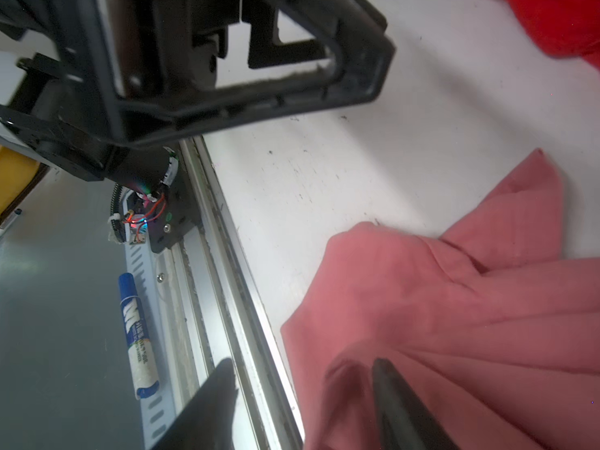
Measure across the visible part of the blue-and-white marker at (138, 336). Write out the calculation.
Real size ≈ 13.0 cm
Edge pixels: (127, 272), (149, 399)
Size in pixels = √((149 - 127)² + (399 - 272)²) = 129 px
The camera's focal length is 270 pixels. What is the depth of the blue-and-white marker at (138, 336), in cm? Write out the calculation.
Depth = focal length · real size / size in pixels = 270 · 13.0 / 129 = 27.2 cm
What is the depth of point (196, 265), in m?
0.29
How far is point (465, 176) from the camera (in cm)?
19.3
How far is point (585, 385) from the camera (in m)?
0.11
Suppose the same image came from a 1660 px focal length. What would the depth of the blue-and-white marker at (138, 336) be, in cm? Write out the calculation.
Depth = focal length · real size / size in pixels = 1660 · 13.0 / 129 = 167.3 cm
